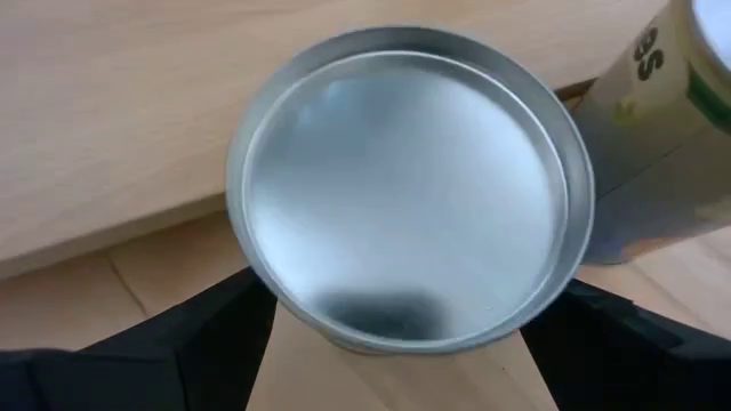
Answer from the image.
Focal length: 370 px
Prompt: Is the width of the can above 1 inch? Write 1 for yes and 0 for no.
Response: 1

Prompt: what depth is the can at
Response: The range from the camera to the can is 3 inches.

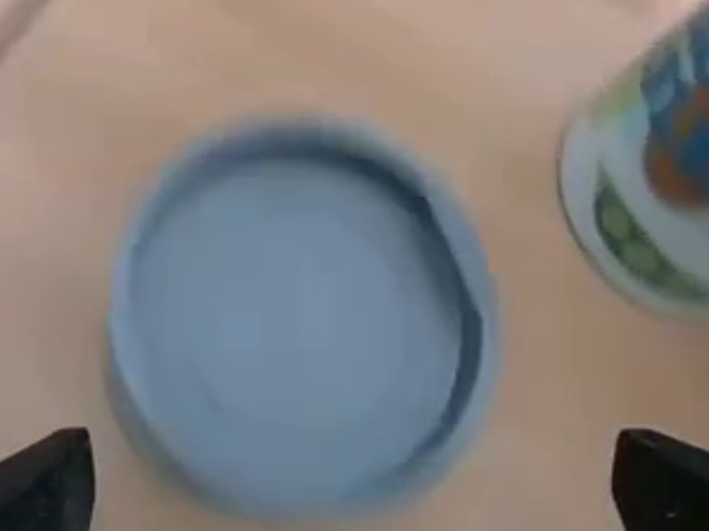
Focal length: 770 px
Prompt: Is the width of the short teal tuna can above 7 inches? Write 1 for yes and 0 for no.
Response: 0

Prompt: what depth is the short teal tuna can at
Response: The range from the camera to the short teal tuna can is 5 inches.

